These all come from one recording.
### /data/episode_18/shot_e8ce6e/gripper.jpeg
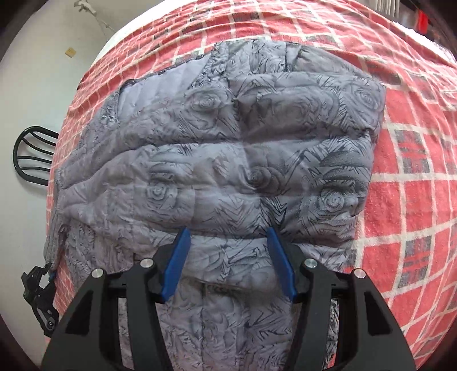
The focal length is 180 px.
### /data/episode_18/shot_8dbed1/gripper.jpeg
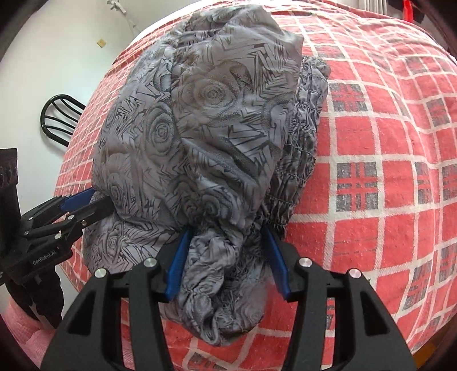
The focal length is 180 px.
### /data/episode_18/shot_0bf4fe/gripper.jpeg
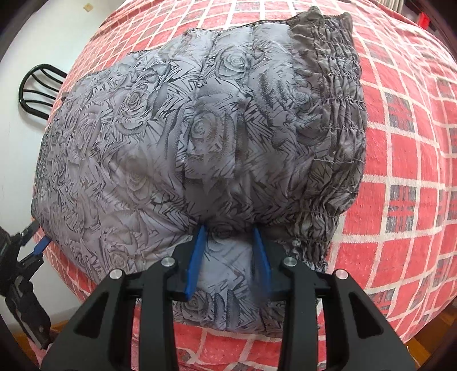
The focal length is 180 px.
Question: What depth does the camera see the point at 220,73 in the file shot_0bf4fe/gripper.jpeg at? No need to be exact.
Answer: About 10 cm.

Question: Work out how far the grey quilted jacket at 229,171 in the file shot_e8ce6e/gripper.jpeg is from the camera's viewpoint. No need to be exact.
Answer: About 13 cm.

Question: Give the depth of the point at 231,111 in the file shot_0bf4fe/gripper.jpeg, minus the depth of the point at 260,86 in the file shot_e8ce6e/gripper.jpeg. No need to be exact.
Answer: -3 cm.

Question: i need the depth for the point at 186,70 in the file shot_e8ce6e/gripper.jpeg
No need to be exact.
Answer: About 18 cm.

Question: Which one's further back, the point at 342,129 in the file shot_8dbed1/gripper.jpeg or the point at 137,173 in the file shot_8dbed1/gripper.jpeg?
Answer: The point at 342,129 in the file shot_8dbed1/gripper.jpeg.

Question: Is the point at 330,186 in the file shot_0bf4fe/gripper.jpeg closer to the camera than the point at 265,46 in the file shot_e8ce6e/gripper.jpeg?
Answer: Yes.

